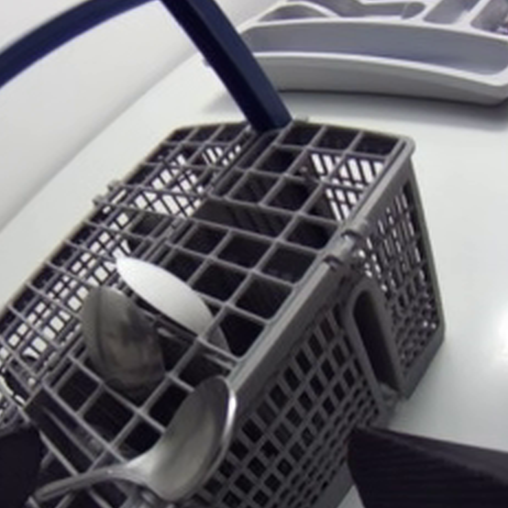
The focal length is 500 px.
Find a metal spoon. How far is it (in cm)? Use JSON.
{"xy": [119, 333], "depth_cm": 14.4}
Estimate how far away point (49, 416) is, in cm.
17.2
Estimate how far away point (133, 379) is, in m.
0.150
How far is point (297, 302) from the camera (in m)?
0.143
